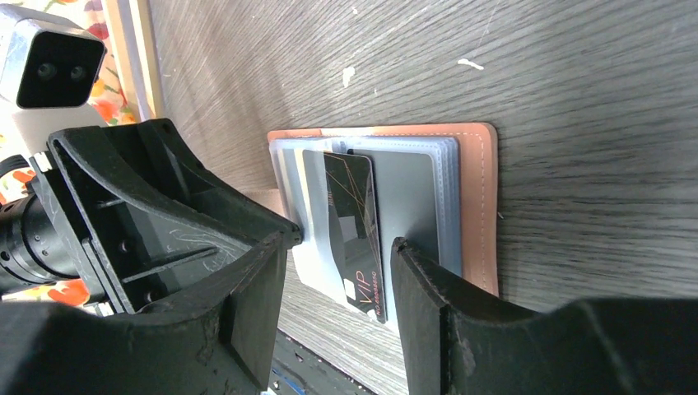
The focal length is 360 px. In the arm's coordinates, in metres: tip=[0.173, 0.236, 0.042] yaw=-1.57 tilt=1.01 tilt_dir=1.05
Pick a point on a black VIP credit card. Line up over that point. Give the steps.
Black VIP credit card: at (355, 244)
Going straight down, the gripper lands at: (373, 231)
Offset right in the picture ≈ -0.012 m
Offset up in the picture ≈ -0.014 m
Picture right, in the arm's axes = (cos(yaw), sin(yaw)) = (cos(-1.57), sin(-1.57)) = (0.001, -1.000)
Picture up, in the arm's axes = (-sin(yaw), cos(yaw)) = (1.000, 0.001)
Move = offset right · picture right + offset up · picture up = -0.012 · (0.001, -1.000) + (-0.014) · (1.000, 0.001) = (-0.014, 0.012) m
Target = tip + move = (0.173, 0.236) + (-0.014, 0.012) = (0.159, 0.248) m
Distance to move = √((-0.014)² + 0.012²) = 0.018 m
Lined up before the move (within 0.02 m)? 0.018 < 0.02, so yes
